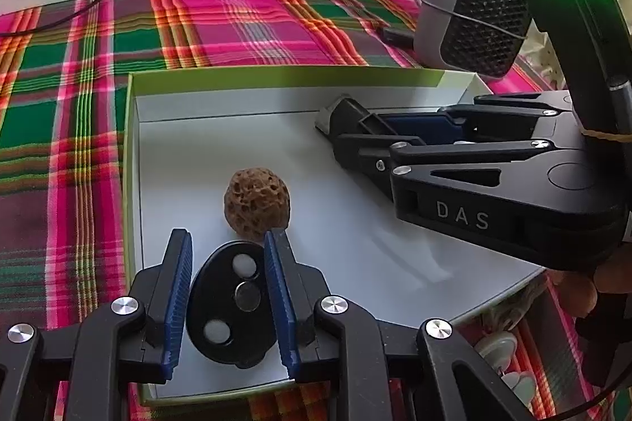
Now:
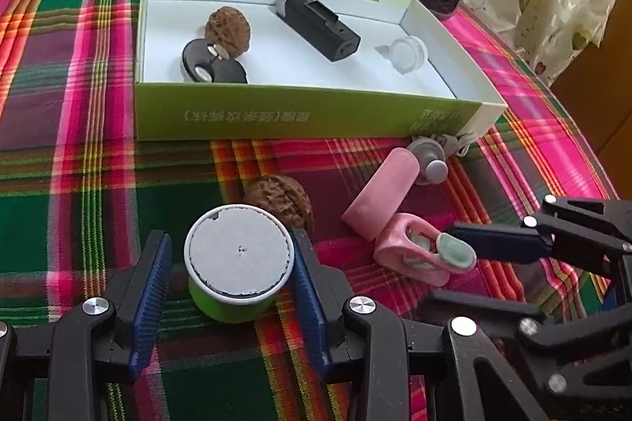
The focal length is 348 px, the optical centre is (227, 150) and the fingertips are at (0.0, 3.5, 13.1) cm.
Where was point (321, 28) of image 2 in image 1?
[382, 159]
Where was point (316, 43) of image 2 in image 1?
[372, 181]
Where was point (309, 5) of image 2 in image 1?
[364, 123]
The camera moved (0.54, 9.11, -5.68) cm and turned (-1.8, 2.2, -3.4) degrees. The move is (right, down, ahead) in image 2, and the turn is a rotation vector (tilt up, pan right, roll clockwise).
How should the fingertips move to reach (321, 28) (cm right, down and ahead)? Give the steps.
Match in image 1: (382, 159)
Lens distortion: too large to triangulate
Depth ≈ 22.4 cm
Right of the camera ≈ 6.5 cm
Down from the camera ≈ -8.5 cm
Offset = (right, down, depth) - fingertips = (6.5, -8.5, 22.4) - (0.0, 3.5, 13.1) = (6.5, -12.0, 9.3) cm
Would the fingertips close on that exact spot? no
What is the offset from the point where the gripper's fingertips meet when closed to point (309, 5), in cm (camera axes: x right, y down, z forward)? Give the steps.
Match in image 1: (364, 123)
Lens distortion: too large to triangulate
Depth ≈ 23.4 cm
Right of the camera ≈ 6.0 cm
Down from the camera ≈ -10.6 cm
Offset = (right, down, depth) - fingertips = (6.0, -10.6, 23.4) - (0.0, 3.5, 13.1) = (6.0, -14.1, 10.3) cm
Would the fingertips close on that exact spot? no
